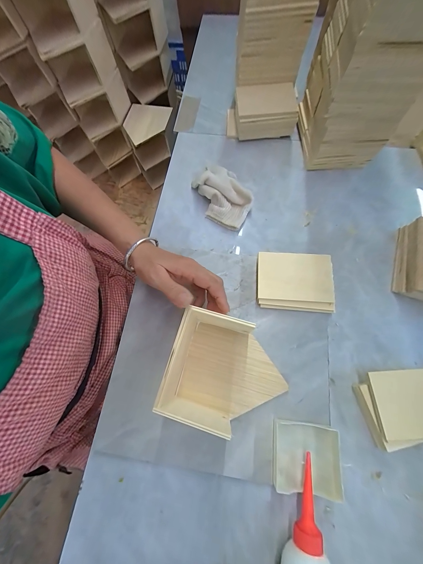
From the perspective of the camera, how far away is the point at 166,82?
23.99 inches

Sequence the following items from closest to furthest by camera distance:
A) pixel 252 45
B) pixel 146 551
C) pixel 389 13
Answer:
1. pixel 389 13
2. pixel 146 551
3. pixel 252 45

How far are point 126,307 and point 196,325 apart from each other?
0.124 m

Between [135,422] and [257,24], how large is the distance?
622 millimetres

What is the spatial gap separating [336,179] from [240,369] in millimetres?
385

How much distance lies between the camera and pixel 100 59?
1.574 ft

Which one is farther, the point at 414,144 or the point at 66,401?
the point at 414,144

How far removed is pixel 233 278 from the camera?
349 millimetres

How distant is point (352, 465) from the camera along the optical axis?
0.273 meters

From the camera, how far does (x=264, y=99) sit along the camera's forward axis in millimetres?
454

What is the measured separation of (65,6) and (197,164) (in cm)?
38.0

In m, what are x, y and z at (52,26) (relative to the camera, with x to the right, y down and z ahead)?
(-0.334, -0.538, 0.458)

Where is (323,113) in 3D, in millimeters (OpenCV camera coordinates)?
(172, -259, 334)

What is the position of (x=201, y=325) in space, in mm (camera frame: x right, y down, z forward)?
(-15, 64, 324)

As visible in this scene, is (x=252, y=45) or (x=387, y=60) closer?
(x=387, y=60)

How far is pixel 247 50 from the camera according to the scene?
14.88 inches

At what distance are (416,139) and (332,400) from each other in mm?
510

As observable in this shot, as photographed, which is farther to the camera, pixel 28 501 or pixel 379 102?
pixel 28 501

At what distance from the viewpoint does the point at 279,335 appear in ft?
1.049

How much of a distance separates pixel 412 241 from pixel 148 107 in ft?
2.305

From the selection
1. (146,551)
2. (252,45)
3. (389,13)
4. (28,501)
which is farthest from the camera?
(28,501)

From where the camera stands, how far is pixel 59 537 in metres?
0.797

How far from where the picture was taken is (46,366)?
7.79 inches
